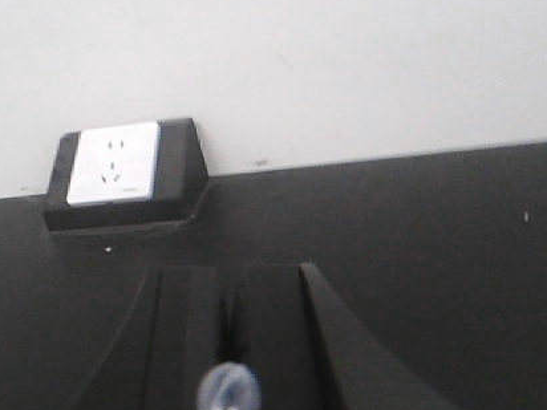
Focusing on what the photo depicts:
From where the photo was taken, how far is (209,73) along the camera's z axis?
62.6 cm

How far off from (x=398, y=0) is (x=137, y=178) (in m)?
0.29

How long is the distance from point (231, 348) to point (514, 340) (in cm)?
33.7

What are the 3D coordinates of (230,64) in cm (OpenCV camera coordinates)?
(-4.1, -13.5, 61.9)

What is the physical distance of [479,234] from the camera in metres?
0.50

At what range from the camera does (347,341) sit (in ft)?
0.32

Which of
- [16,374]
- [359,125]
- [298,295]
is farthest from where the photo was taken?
[359,125]

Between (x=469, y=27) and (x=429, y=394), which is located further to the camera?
(x=469, y=27)

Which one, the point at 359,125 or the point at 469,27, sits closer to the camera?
the point at 469,27

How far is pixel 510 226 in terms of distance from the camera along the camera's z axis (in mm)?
500

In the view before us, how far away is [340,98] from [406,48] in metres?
0.08

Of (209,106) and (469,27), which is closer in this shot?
(469,27)

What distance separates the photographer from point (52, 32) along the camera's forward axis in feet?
2.06

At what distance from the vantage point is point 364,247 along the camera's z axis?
0.51 m

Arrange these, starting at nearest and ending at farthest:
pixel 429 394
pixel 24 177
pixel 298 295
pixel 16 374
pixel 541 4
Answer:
pixel 429 394 → pixel 298 295 → pixel 16 374 → pixel 541 4 → pixel 24 177

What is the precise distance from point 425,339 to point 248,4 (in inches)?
13.18

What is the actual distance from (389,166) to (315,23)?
0.492 feet

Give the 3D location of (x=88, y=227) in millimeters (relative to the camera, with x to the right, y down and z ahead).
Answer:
(-176, 22, 623)

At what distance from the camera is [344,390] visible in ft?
0.28

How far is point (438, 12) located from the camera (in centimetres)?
56.9

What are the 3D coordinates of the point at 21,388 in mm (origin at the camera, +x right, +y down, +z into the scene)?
(-165, 120, 438)

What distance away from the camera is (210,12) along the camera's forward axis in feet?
1.95

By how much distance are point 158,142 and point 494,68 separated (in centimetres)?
31.6
